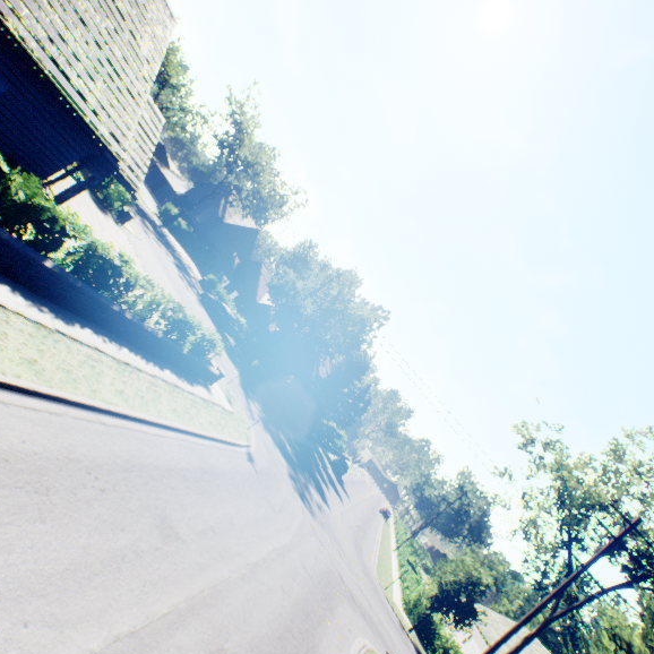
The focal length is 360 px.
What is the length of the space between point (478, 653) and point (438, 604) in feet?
62.5

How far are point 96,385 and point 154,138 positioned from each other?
29.2 ft

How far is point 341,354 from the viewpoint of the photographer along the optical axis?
43393 mm

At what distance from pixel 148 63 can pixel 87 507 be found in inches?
513

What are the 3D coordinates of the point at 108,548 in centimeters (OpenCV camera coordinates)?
(-369, 372, 612)

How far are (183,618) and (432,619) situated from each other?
25637 millimetres

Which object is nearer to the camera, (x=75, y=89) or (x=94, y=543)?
(x=94, y=543)

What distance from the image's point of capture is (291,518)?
16.2 metres

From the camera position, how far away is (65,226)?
899 centimetres

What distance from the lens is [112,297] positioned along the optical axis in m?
11.8

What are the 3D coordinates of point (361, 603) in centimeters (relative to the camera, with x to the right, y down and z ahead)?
(166, 1347, 1770)

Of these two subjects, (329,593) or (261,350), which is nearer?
(329,593)

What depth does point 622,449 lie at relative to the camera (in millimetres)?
24150

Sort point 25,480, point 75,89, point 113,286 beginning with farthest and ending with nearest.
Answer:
point 113,286
point 75,89
point 25,480

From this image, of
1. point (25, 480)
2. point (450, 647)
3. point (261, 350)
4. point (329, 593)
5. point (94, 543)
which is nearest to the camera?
point (25, 480)

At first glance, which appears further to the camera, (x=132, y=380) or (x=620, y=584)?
(x=620, y=584)

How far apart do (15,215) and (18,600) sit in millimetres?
7591

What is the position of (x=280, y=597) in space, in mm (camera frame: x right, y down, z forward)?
(-1369, 7842, 10528)

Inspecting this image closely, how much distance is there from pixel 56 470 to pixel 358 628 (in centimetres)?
1449

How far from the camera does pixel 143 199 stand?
42018mm

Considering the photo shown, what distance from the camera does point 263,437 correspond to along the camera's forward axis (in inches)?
834

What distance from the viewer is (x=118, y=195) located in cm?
2207

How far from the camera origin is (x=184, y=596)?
7.04m
